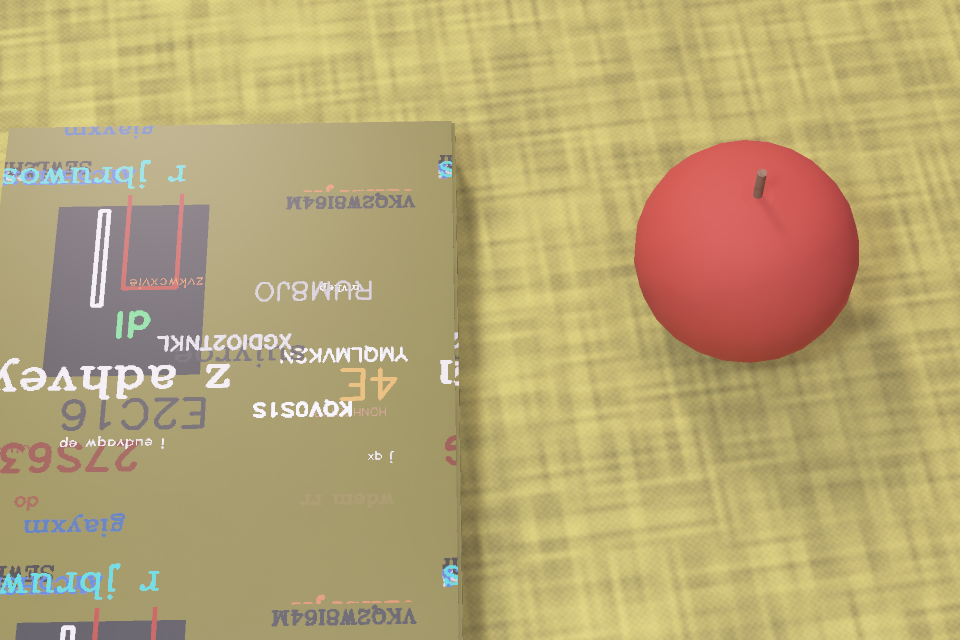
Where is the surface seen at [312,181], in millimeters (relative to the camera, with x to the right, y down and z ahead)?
(-47, -39, 582)

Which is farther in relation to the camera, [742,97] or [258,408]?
[742,97]

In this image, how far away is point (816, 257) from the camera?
535 millimetres

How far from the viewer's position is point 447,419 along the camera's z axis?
543mm

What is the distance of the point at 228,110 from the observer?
0.62 metres

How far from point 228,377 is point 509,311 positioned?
85mm

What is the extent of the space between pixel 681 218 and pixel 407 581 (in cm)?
11.9

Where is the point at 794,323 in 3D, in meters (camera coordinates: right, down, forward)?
(0.083, 0.001, 0.540)

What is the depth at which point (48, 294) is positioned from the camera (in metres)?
0.56

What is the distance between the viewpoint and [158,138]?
58.9 cm

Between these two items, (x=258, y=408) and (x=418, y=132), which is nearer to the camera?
(x=258, y=408)

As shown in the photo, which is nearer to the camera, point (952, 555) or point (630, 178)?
point (952, 555)

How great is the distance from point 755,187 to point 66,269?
7.47 inches

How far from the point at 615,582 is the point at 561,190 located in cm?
12.5

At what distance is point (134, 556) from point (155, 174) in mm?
118

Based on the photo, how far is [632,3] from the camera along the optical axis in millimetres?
639

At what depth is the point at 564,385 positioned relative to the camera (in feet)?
1.88

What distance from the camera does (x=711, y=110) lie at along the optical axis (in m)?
0.62

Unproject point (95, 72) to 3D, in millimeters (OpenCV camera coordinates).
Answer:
(-117, -75, 626)

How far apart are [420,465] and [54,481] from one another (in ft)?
0.31

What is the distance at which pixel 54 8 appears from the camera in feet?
2.10
